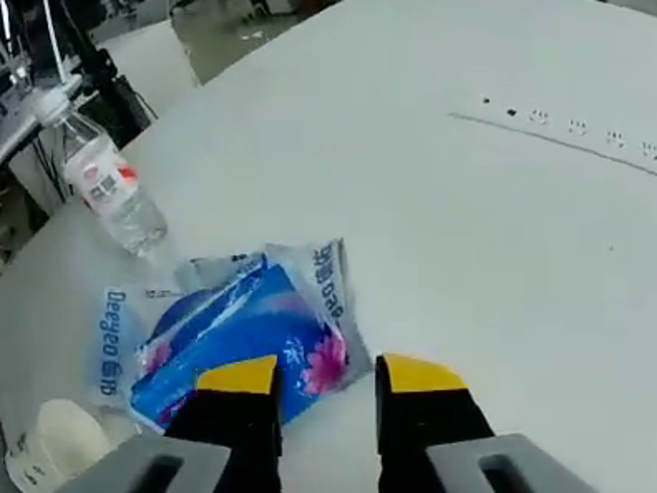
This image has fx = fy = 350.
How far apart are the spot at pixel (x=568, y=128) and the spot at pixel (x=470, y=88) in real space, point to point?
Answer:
Roughly 4.9 inches
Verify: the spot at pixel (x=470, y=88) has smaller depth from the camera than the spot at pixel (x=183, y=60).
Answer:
Yep
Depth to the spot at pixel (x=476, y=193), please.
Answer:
Roughly 10.0 inches
